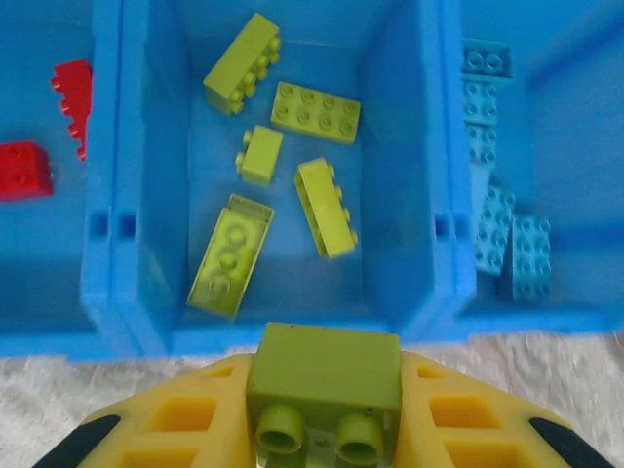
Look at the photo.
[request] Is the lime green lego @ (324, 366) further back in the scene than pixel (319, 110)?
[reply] no
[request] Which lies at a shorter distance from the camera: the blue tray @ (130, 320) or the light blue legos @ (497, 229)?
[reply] the blue tray
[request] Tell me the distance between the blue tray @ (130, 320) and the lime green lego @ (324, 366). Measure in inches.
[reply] 4.9 inches
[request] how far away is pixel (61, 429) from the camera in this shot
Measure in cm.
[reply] 24.5 centimeters
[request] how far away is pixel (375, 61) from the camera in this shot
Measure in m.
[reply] 0.261 meters
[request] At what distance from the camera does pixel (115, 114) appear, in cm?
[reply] 16.3 centimeters
